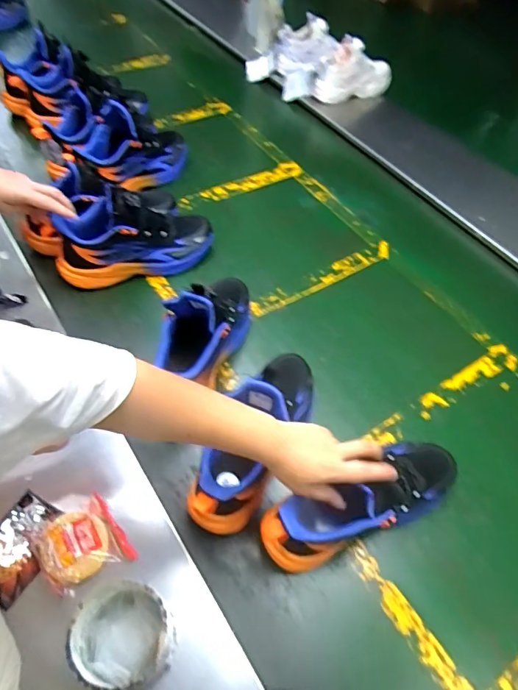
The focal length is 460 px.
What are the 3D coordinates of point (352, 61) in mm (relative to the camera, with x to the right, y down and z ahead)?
(248, -749, 1215)

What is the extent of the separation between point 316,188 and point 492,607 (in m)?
0.82

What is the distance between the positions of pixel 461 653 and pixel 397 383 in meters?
0.35

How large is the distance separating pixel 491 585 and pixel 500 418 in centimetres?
24.2

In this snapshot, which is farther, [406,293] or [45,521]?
[406,293]

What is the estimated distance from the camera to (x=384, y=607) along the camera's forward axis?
550 mm

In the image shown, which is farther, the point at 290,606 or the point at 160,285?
the point at 160,285

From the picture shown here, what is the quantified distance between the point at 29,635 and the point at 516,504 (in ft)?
2.03

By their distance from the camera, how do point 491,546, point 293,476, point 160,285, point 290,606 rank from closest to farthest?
point 293,476
point 290,606
point 491,546
point 160,285

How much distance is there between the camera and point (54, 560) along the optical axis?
50.4 cm

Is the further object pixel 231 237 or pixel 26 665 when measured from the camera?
pixel 231 237

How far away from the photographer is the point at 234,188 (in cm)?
101.2

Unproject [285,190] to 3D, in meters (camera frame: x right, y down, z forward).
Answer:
(0.059, -0.345, 1.030)

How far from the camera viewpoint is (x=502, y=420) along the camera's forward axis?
2.295ft

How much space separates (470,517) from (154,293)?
60.5 cm

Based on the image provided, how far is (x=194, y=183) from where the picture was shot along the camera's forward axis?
1.00m

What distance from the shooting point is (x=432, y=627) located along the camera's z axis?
1.786 ft

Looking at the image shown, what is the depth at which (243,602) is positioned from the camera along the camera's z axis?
53.5cm

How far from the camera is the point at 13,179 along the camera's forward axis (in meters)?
0.69

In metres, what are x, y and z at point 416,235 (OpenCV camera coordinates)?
(0.339, -0.235, 0.988)

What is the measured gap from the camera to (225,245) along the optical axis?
3.072ft

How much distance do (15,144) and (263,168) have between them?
58.7 cm

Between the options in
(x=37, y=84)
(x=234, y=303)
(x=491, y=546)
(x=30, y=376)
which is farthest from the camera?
(x=37, y=84)
